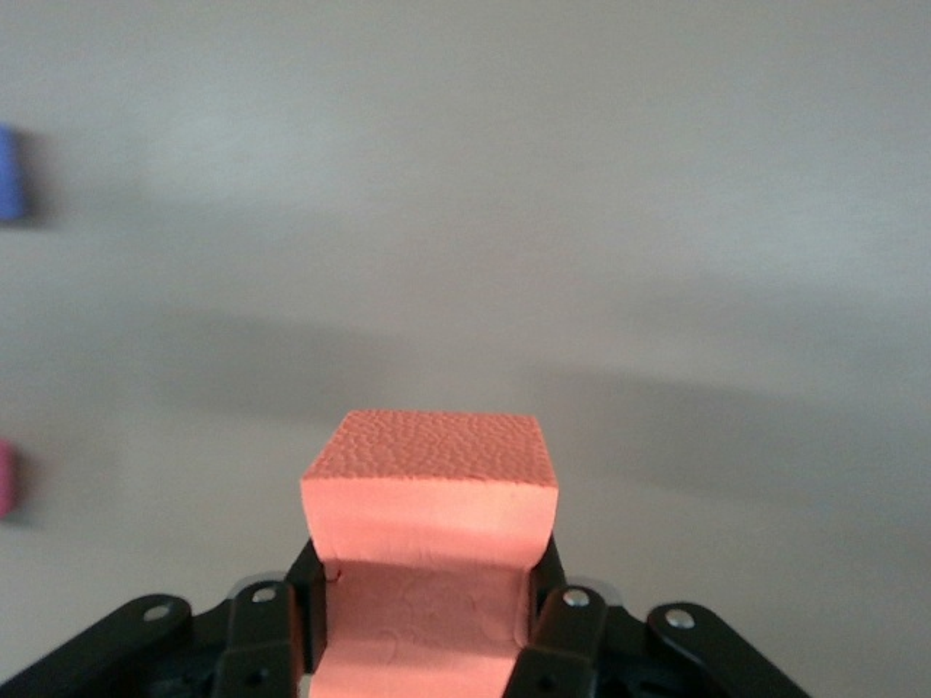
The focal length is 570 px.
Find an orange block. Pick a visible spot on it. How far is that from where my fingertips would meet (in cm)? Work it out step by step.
Where the fingertips would meet: pixel (434, 568), depth: about 16.4 cm
Orange block: pixel (431, 505), depth: about 12.9 cm
Forward = object depth - fingertip depth = 12.9 - 16.4 = -3.5 cm
Right of the fingertips: about 0.1 cm
Down from the fingertips: about -2.8 cm
Distance = sqrt(forward^2 + right^2 + down^2) = sqrt((-3.5)^2 + 0.1^2 + (-2.8)^2) = 4.5 cm
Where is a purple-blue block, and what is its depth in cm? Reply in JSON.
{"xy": [10, 204], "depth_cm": 36.0}
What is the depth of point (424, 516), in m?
0.129
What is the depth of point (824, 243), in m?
0.333
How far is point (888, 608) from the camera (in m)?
0.382
